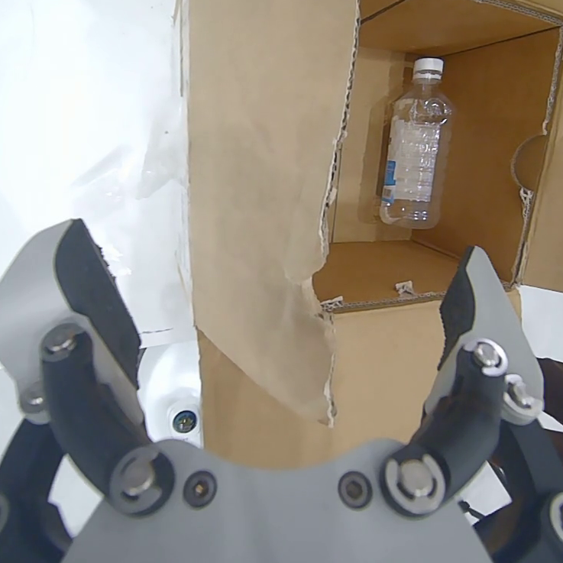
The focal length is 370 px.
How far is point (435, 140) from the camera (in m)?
0.393
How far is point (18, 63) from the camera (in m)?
0.302
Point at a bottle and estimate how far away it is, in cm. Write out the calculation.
Pixel: (422, 114)
Endpoints: (408, 226), (428, 57)
Size in the image = √((428 - 408)² + (226 - 57)²) = 170 px
Real size ≈ 18.4 cm
Distance = focal length × real size / size in the image = 370 × 18.4 / 170 = 40.0 cm
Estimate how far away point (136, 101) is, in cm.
34.0
